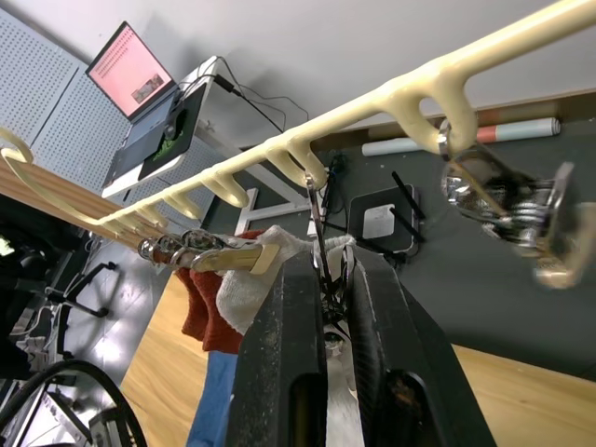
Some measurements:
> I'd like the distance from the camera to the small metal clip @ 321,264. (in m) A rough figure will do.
About 0.09 meters.
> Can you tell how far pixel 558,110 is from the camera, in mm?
Looks like 948 millimeters.
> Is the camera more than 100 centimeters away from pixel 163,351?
no
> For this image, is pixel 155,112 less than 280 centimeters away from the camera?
yes
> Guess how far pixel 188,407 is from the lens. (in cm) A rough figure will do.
Its depth is about 47 centimeters.
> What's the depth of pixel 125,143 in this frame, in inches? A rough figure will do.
Somewhere near 52 inches.
